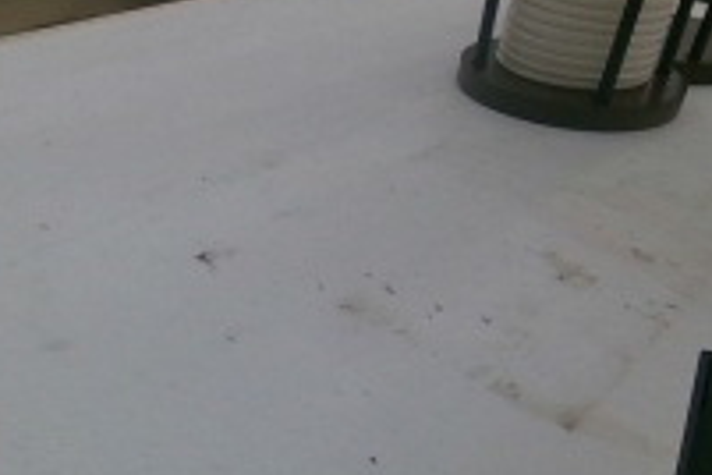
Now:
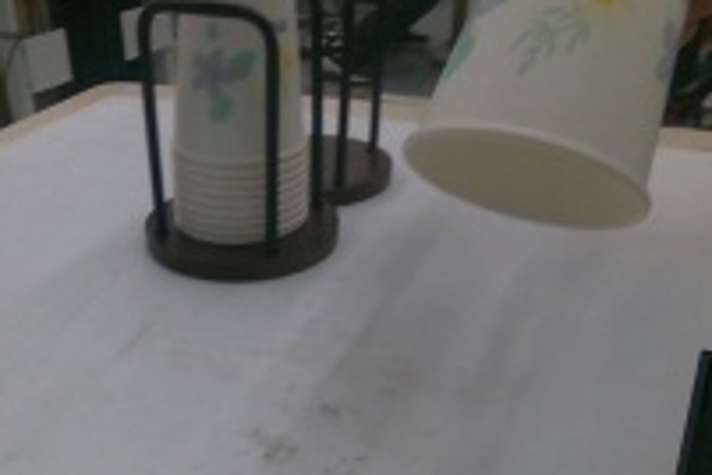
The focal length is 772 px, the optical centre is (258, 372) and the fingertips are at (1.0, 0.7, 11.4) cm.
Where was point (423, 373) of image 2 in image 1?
out of view
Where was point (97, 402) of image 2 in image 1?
[381, 189]
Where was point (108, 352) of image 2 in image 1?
[400, 154]
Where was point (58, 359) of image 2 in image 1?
[347, 149]
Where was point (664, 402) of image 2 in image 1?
out of view
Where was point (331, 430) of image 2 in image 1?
[640, 273]
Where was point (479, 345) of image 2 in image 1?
out of view
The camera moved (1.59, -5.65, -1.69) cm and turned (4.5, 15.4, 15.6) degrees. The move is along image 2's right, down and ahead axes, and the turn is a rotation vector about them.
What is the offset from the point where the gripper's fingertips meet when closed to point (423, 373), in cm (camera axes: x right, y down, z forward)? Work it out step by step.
Same point in image 1: out of view, so can't triangulate
Depth ≈ 32.1 cm
Right of the camera = (x - centre x) · depth / focal length = (423 - 258) · 32.1 / 772 = 6.9 cm
Down from the camera = (y - centre y) · depth / focal length = (373 - 372) · 32.1 / 772 = 0.0 cm
From the fingertips = (right, down, depth) - fingertips = (6.9, 0.0, 32.1) - (1.0, 0.7, 11.4) = (5.9, -0.7, 20.7) cm
Between the fingers? no
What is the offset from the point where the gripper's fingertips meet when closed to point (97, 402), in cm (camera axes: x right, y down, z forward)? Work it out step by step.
Same point in image 1: (381, 189)
Lens distortion: small
With the camera's turn undone = (381, 189) rotated by (-4.5, -15.4, -15.6) degrees = (129, 254)
Disparity in y = 254 - 402 = -148 px
Pixels from centre = 254 - 372 = -118 px
Depth = (focal length · move down - pixels from centre · move ahead) / disparity = (772 · (-5.65) - (-118) · (-1.69)) / (-148) = (-4361.8 - 199.42) / (-148) = -4561.22 / (-148) = 30.8 cm
Right of the camera = (x - centre x) · depth / focal length = (97 - 258) · 30.8 / 772 = -6.4 cm
Down from the camera = (y - centre y) · depth / focal length = (402 - 372) · 30.8 / 772 = 1.2 cm
From the fingertips = (right, down, depth) - fingertips = (-6.4, 1.2, 30.8) - (1.0, 0.7, 11.4) = (-7.4, 0.5, 19.4) cm
Between the fingers? no
